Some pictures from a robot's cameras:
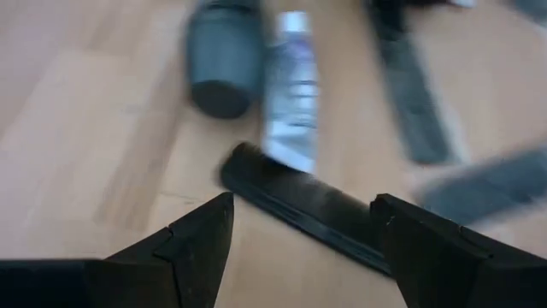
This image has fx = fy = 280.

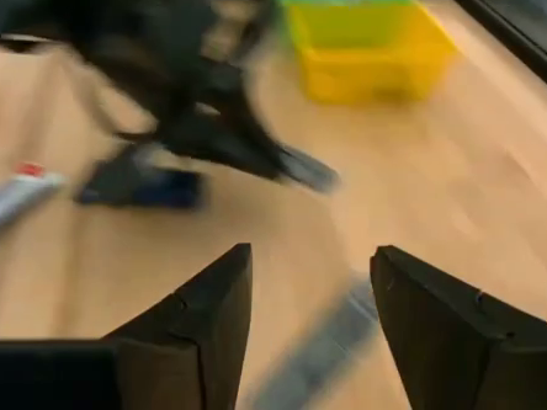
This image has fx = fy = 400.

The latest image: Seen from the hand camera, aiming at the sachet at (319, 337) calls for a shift down.
